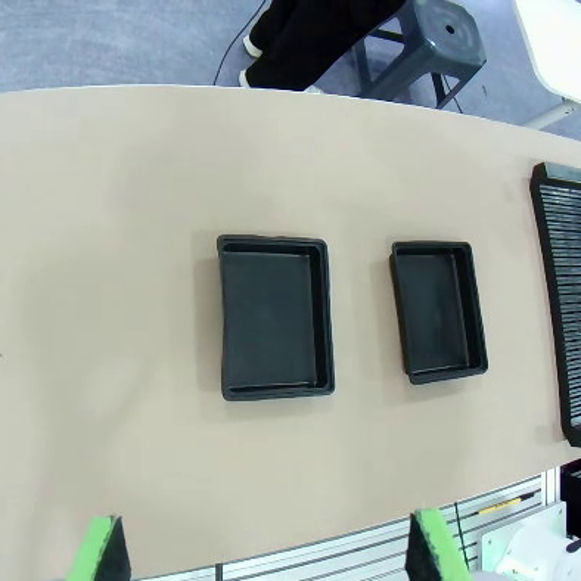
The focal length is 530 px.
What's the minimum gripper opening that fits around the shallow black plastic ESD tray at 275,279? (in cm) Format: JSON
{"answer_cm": 12.8}
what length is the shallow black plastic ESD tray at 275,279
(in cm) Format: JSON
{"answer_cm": 18.9}
